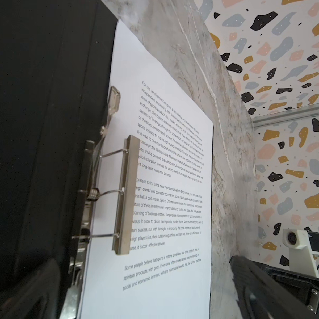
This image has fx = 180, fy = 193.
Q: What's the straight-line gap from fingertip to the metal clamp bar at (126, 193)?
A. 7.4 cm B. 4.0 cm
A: B
